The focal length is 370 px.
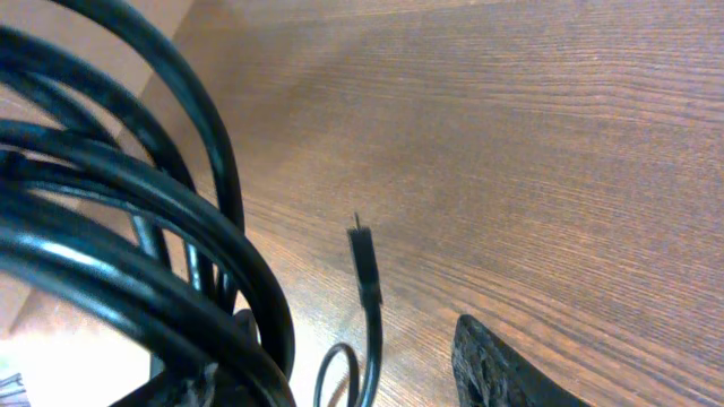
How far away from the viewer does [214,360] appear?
6.9 cm

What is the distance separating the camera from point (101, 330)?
1.663 ft

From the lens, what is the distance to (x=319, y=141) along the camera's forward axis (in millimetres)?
395

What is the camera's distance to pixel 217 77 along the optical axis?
58.7 centimetres

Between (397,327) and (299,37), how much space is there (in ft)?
1.314

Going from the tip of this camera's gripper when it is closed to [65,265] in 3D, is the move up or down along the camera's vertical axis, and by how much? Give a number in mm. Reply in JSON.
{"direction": "up", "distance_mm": 24}

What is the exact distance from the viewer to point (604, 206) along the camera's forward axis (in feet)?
0.746

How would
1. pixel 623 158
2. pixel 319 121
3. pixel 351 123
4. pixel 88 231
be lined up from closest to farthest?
1. pixel 88 231
2. pixel 623 158
3. pixel 351 123
4. pixel 319 121

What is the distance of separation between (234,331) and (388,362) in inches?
8.64

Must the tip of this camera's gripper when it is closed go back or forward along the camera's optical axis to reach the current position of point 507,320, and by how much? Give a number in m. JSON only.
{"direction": "forward", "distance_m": 0.140}

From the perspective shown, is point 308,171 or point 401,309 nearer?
point 401,309

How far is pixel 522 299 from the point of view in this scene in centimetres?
23.5

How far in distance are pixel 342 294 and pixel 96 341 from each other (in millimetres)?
415

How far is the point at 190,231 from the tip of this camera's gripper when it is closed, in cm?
4.9

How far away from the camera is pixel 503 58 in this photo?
30.6 cm

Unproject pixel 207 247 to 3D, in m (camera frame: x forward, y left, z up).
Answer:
(0.087, 0.036, -0.011)

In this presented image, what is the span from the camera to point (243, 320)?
0.287ft

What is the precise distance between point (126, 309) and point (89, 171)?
0.105 feet

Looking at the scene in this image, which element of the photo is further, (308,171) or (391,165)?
(308,171)

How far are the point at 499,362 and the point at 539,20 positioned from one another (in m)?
0.318

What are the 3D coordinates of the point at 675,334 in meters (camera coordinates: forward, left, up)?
(0.189, -0.165, -0.069)

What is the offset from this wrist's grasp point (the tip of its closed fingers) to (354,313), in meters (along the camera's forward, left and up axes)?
(0.203, 0.003, -0.056)

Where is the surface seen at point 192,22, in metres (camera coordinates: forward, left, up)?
(0.742, 0.338, 0.367)

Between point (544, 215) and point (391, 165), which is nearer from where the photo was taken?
point (544, 215)

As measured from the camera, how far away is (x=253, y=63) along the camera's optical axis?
0.539m

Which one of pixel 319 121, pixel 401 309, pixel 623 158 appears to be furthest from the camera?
pixel 319 121

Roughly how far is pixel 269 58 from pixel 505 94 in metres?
0.352
